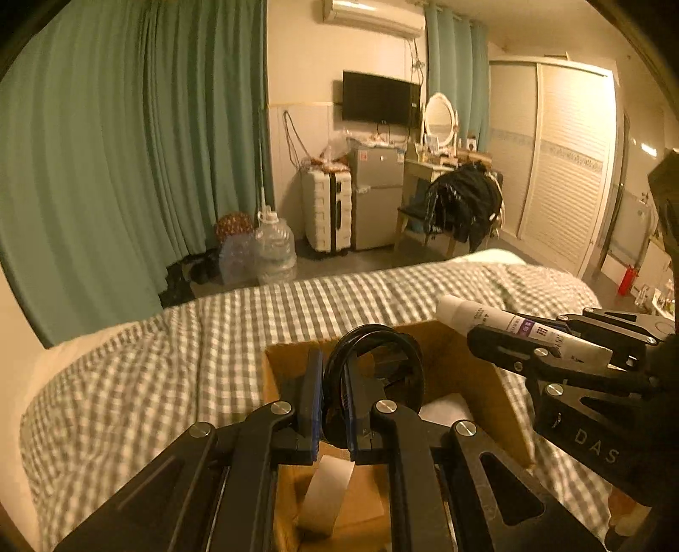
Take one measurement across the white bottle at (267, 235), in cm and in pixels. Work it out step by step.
Actual span ≈ 24.1 cm
Opposite edges: (254, 237), (293, 234)
Span in the image = sqrt((293 - 254)^2 + (237 - 234)^2) = 39 px
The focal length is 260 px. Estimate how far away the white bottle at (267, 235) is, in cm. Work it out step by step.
Depth = focal length * actual span / span in the image = 260 * 24.1 / 39 = 160.7 cm
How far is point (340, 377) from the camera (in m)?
0.106
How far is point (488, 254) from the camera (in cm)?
74.3
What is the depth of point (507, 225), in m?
2.236
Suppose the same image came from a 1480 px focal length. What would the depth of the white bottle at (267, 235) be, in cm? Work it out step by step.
Depth = focal length * actual span / span in the image = 1480 * 24.1 / 39 = 914.6 cm
